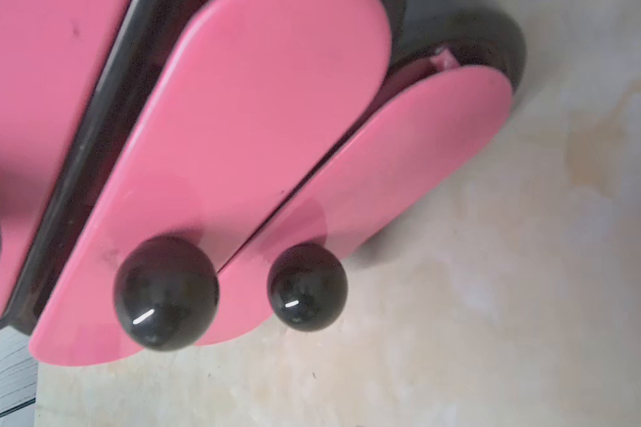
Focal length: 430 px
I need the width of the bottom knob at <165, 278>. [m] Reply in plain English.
A grasp on the bottom knob at <165, 278> requires a jaw opening of about 0.028 metres.
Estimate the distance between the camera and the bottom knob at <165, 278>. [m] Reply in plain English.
The bottom knob at <165, 278> is at a depth of 0.113 metres.
